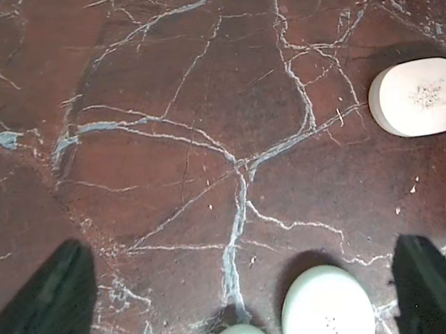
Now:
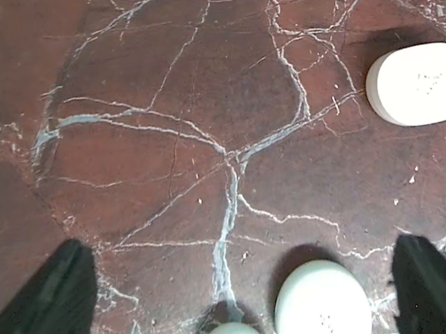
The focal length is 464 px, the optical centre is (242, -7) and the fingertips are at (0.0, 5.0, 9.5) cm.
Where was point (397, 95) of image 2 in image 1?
[398, 107]
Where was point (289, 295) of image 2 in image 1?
[295, 298]
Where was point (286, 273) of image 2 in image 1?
[292, 277]
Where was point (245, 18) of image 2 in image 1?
[254, 33]
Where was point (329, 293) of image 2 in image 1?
[333, 297]
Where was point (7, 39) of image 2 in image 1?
[31, 49]
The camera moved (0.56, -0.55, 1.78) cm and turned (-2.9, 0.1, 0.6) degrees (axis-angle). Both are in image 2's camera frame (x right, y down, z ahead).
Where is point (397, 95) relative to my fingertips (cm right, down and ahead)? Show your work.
Same point in image 1: (398, 107)
Lens distortion: small, but non-square pixels can throw off triangulation
Depth by eye ≈ 25.4 cm
Right of the camera ≈ 8.5 cm
Down from the camera ≈ 5.2 cm
Offset = (right, down, depth) - fingertips = (8.5, 5.2, 25.4) - (0.0, 5.0, 9.5) = (8.5, 0.2, 15.9) cm
Between the fingers? no
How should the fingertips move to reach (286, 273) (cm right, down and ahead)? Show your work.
Same point in image 1: (292, 277)
Lens distortion: small
With the camera's turn undone = (292, 277) rotated by (2.9, -0.1, -0.6) degrees = (293, 245)
Parallax in y = 245 - 273 = -28 px
Pixels from centre = 245 - (-7) = 252 px
Depth = (focal length × move down - pixels from centre × move ahead) / parallax = (464 × (-0.55) - 252 × 1.78) / (-28) = (-255.2 - 448.56) / (-28) = -703.76 / (-28) = 25.1 cm
Right of the camera ≈ 2.4 cm
Down from the camera ≈ 14.2 cm
Offset = (right, down, depth) - fingertips = (2.4, 14.2, 25.1) - (0.0, 5.0, 9.5) = (2.4, 9.2, 15.6) cm
Between the fingers? no
